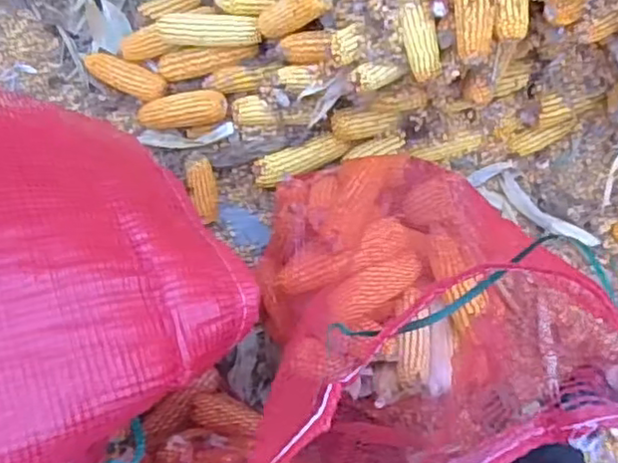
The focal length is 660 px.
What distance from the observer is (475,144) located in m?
1.045

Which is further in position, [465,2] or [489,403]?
[489,403]

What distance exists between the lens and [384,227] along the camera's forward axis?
2.993ft

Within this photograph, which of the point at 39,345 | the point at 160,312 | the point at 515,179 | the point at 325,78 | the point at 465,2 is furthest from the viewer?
the point at 515,179

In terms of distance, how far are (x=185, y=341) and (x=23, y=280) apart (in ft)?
0.453

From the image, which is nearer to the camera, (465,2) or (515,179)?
(465,2)

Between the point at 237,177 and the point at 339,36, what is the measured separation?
0.310m

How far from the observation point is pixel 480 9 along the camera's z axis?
31.99 inches

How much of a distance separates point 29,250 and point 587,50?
82.3 centimetres

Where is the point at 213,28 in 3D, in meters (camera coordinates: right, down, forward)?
(-0.140, -0.300, 0.963)

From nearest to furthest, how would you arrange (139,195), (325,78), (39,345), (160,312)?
(39,345), (160,312), (139,195), (325,78)

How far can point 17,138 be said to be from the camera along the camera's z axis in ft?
2.058

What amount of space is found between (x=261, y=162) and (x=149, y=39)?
0.839ft

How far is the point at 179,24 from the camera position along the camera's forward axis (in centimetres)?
96.6

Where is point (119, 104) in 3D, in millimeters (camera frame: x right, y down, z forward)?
(-308, -208, 1068)

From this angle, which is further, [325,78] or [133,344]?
[325,78]

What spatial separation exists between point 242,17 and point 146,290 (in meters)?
0.529

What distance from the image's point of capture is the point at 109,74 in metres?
1.037

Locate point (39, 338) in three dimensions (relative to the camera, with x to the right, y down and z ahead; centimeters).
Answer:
(-20.6, 8.1, 50.9)

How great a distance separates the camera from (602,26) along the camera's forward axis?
0.869 meters

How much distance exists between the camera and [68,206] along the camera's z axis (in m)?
0.589

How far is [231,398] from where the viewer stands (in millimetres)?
1080

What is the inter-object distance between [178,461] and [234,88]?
1.788 feet
